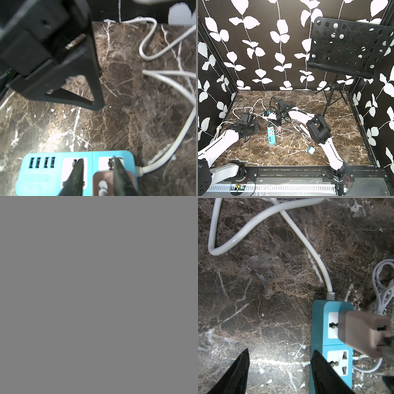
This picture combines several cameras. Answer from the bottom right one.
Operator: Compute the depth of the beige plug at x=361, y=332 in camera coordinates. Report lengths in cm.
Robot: around 13.2 cm
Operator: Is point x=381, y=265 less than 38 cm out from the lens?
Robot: yes
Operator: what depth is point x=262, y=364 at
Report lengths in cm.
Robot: around 15.7 cm
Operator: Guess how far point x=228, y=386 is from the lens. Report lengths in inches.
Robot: around 2.2 in
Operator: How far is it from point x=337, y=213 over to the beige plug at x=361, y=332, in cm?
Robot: around 18.3 cm
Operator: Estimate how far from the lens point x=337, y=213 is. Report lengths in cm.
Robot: around 20.0 cm
